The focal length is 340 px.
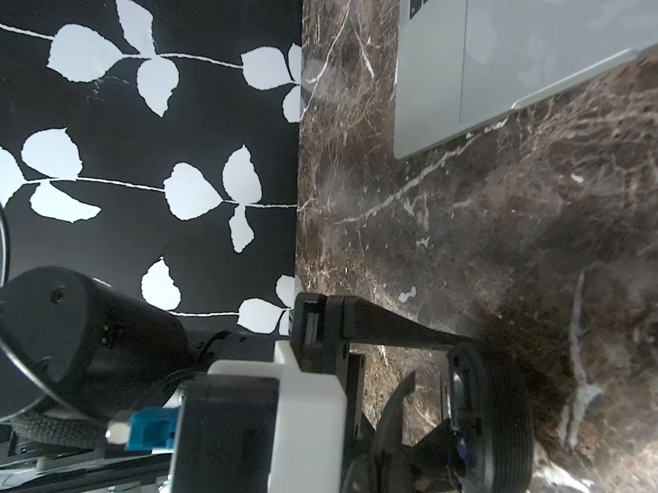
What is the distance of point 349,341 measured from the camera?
0.17 m

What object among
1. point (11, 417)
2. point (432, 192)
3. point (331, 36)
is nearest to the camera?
point (11, 417)

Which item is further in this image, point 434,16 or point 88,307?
point 434,16

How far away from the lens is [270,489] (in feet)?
0.29

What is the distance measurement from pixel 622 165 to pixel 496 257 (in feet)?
0.23

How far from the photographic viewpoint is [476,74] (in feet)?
0.63

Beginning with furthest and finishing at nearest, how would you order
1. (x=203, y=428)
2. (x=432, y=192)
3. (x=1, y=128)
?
(x=1, y=128), (x=432, y=192), (x=203, y=428)

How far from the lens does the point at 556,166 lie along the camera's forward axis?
14.4 centimetres

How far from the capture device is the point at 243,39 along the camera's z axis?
27.03 inches

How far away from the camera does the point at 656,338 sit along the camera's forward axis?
101mm

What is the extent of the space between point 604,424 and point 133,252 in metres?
0.72

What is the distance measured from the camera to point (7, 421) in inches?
5.09

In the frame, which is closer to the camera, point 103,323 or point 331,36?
point 103,323

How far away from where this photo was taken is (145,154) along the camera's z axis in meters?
0.67

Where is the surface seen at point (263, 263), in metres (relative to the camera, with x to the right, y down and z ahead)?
(-0.130, 0.036, 0.726)

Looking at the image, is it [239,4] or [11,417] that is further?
[239,4]

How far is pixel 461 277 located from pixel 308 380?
0.13 metres

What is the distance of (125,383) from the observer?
0.15m

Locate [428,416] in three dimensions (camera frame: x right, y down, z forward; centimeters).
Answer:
(7.3, 11.5, 23.1)

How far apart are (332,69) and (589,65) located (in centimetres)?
39.9

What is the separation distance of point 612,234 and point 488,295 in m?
0.07

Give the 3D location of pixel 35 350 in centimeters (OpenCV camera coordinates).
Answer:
(-10.6, 3.6, 13.8)

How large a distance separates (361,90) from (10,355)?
342 mm
